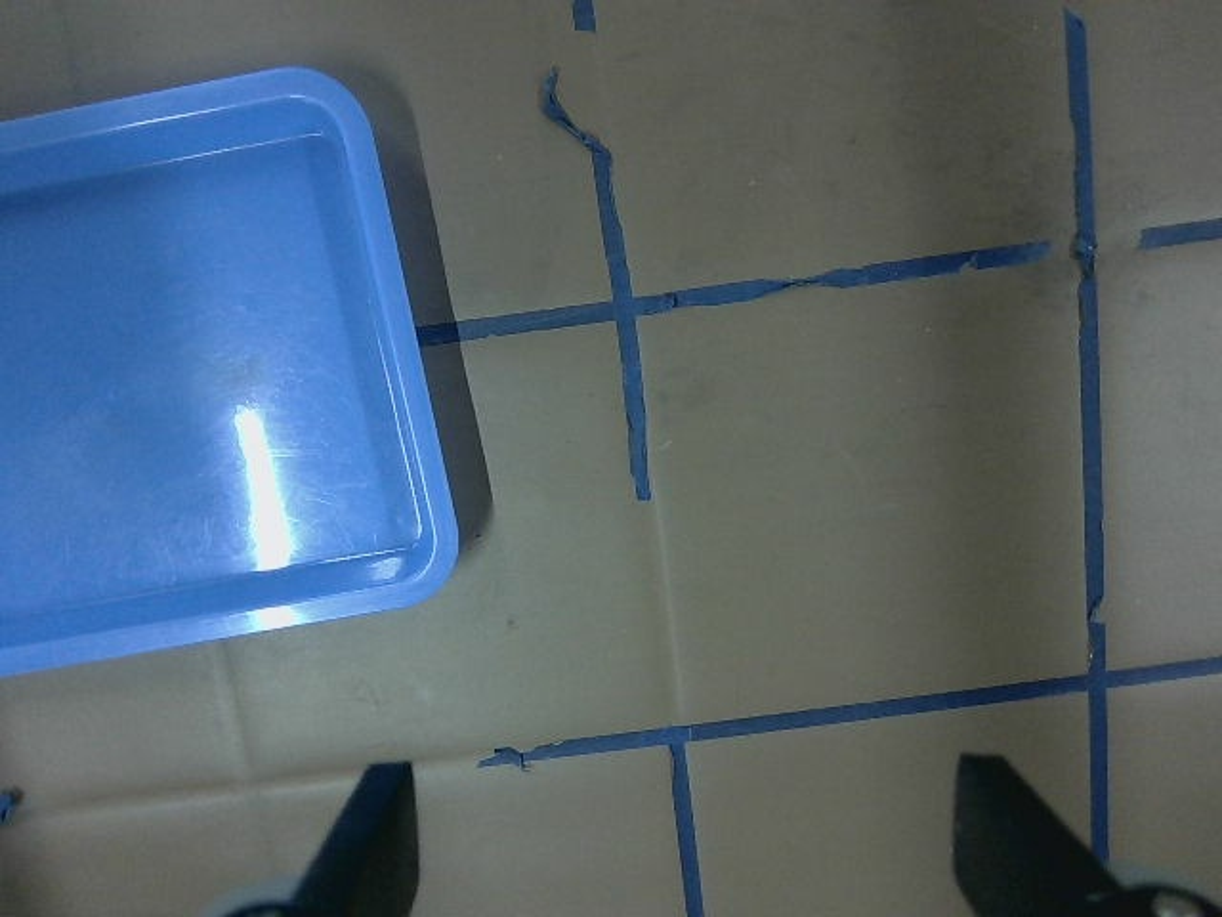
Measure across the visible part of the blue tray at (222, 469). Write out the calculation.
Actual size ≈ 26.1 cm
Opposite edges: (141, 97), (233, 633)
Size in the image = √((233 − 141)² + (633 − 97)²) = 544 px
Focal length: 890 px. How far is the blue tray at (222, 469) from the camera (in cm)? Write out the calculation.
Distance = focal length × actual size ÷ size in the image = 890 × 26.1 ÷ 544 = 42.7 cm
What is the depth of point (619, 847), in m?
0.514
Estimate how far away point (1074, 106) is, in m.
0.436
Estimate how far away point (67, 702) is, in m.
0.498
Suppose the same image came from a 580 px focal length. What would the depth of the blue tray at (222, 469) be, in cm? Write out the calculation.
Distance = focal length × actual size ÷ size in the image = 580 × 26.1 ÷ 544 = 27.8 cm
